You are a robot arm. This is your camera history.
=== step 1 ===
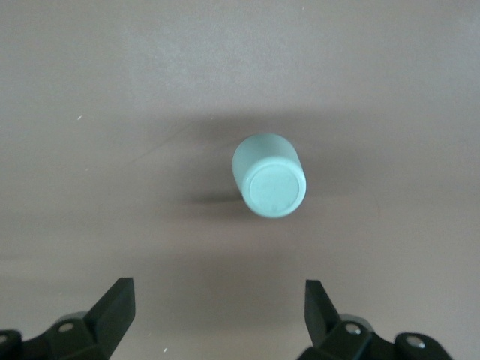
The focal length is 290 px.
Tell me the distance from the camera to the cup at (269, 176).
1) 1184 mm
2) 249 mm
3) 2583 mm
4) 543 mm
2
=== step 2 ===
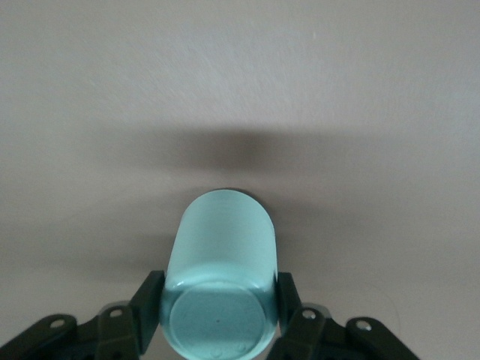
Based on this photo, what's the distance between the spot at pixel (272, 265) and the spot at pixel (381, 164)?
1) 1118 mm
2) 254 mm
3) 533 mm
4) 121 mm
4
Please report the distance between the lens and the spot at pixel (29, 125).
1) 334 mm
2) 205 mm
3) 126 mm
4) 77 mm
2
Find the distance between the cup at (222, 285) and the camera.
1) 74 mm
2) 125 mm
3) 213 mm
2
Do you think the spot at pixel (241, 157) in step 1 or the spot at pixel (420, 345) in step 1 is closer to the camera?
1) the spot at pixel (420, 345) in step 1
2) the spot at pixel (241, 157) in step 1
1
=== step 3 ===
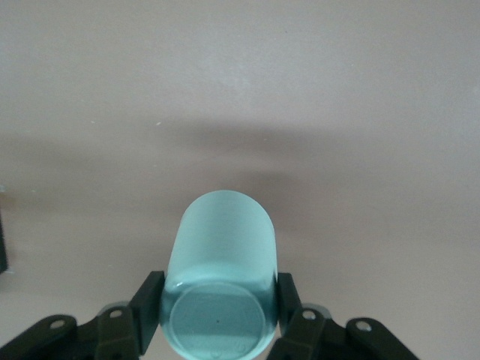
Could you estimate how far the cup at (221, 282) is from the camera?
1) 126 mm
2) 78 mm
1
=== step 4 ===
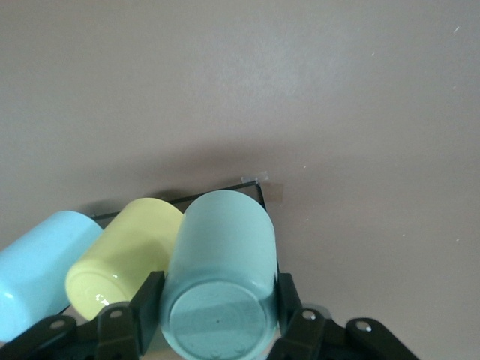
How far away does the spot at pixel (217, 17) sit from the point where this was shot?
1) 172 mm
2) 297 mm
2
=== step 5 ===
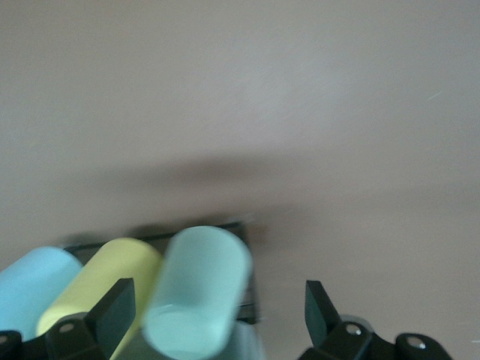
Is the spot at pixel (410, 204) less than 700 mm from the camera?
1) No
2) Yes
2
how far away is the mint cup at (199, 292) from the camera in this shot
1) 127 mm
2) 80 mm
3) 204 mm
3
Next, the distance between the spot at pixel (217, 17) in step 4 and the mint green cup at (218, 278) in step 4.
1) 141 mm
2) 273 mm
2
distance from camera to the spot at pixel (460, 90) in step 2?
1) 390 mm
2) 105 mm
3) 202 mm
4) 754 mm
3
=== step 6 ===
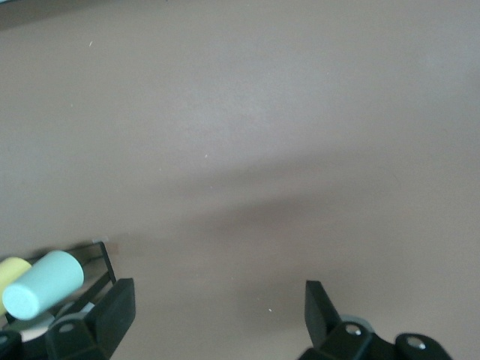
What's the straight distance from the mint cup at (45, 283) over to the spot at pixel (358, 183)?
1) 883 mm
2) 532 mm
2
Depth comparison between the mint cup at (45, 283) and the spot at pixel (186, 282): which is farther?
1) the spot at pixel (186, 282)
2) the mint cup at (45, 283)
1
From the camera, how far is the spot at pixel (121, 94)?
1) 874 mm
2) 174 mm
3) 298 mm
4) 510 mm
4
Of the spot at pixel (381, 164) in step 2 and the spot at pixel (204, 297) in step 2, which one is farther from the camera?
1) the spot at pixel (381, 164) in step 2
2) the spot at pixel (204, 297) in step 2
1
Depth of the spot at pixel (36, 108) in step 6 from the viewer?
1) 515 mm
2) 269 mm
1
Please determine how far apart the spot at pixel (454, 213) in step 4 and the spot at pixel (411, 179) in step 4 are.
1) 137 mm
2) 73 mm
2
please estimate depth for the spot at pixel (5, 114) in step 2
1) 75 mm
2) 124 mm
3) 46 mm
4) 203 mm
4
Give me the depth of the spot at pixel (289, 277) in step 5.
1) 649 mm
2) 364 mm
2
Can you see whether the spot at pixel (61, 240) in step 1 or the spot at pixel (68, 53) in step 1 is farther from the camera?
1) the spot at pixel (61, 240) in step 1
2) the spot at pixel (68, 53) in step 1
1
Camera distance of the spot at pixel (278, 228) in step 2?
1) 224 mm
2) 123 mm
1
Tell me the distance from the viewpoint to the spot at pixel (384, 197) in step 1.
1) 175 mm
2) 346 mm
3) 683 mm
2
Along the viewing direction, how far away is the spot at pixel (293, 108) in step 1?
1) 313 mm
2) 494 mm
1
